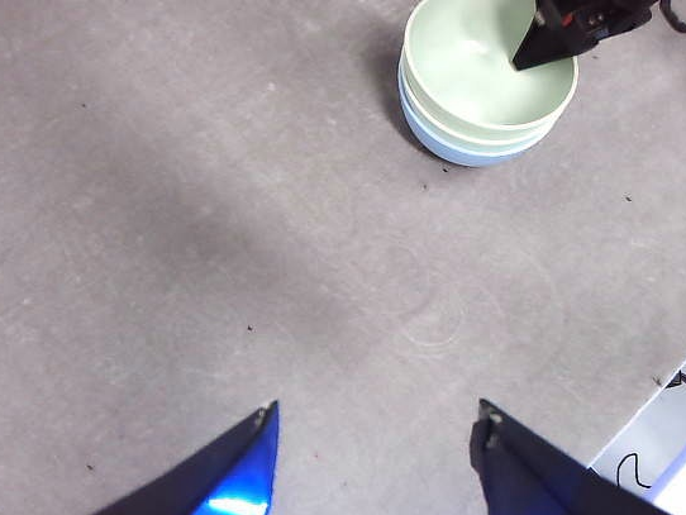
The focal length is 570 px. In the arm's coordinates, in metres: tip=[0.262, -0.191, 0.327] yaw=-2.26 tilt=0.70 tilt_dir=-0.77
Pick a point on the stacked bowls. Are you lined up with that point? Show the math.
Stacked bowls: at (489, 82)
Going straight down, the gripper lands at: (352, 489)
Offset right in the image: about 0.114 m
Offset up in the image: about 0.332 m
Image right, in the arm's axes = (cos(yaw), sin(yaw)) = (cos(-2.26), sin(-2.26)) = (-0.636, -0.772)
Image up, in the arm's axes = (-sin(yaw), cos(yaw)) = (0.772, -0.636)
Move = offset right * image right + offset up * image up = 0.114 * (-0.636, -0.772) + 0.332 * (0.772, -0.636) = (0.184, -0.299) m
Goal = tip + move = (0.262, -0.191) + (0.184, -0.299) = (0.446, -0.490) m
Distance to move = sqrt(0.184^2 + (-0.299)^2) = 0.351 m
Lined up (within 0.02 m)? 0.351 >= 0.02, so no
